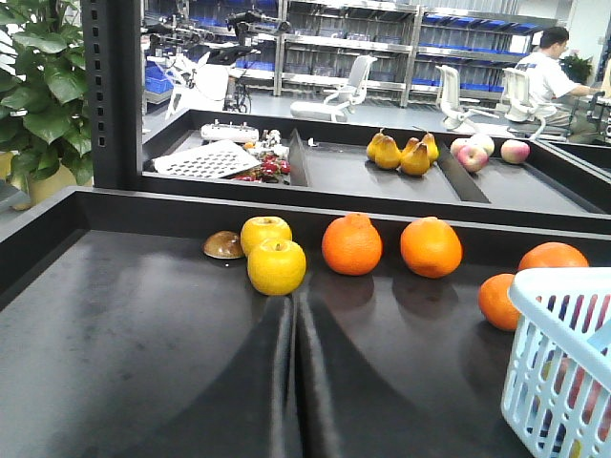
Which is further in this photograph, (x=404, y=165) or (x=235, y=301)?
(x=404, y=165)

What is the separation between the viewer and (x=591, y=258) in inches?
32.71

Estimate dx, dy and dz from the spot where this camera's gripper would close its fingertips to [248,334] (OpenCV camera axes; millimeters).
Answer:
(-58, 121, 462)

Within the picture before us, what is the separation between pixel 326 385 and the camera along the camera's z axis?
76mm

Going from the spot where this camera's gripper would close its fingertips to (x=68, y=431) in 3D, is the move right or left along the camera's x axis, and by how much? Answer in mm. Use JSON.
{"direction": "left", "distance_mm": 200}

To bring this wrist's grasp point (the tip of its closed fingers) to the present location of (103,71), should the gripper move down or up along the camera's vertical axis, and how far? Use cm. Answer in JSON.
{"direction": "up", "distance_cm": 26.0}

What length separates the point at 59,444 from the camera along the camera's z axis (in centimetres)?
40.5

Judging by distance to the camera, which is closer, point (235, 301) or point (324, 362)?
point (324, 362)

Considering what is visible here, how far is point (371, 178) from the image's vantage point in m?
1.262

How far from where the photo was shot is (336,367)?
0.082 m

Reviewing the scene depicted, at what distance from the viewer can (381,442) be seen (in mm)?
60

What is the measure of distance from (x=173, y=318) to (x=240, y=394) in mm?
550

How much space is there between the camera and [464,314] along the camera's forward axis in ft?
2.231

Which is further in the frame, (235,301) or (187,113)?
(187,113)

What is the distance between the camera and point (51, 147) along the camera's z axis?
2116 mm

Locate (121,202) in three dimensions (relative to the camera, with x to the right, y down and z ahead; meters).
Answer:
(-0.293, -0.016, 0.798)

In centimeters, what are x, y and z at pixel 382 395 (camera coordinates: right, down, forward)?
(1.3, 2.8, 7.4)

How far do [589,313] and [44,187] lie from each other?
2.269 meters

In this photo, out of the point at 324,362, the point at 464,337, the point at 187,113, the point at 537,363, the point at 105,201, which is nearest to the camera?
the point at 324,362

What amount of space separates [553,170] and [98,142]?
4.172 feet

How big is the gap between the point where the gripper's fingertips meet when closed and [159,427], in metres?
0.375

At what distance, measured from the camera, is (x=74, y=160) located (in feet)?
7.013

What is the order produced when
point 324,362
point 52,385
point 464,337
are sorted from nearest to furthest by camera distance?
point 324,362 → point 52,385 → point 464,337

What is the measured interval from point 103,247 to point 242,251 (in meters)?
0.219

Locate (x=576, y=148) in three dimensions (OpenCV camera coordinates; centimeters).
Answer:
(94.2, -21.5, 160.2)

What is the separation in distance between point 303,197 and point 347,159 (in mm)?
555

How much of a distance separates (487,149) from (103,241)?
1221 mm
